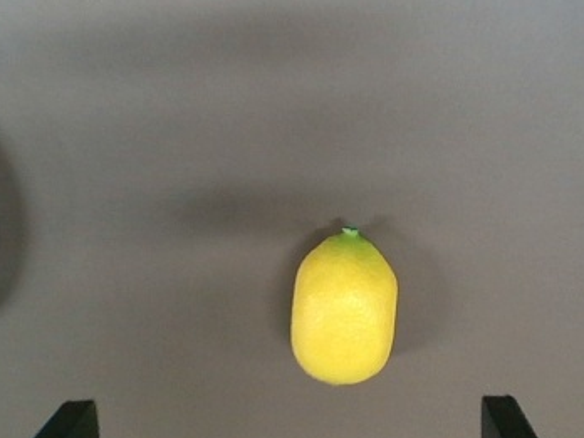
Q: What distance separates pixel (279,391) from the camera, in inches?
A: 17.3 inches
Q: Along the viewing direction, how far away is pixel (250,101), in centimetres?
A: 36.7 centimetres
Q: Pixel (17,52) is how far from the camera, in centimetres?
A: 37.9 centimetres
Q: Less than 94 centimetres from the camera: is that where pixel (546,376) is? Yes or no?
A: yes
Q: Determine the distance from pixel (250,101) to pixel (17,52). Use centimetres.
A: 13.9 centimetres
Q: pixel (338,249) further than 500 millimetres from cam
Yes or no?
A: no
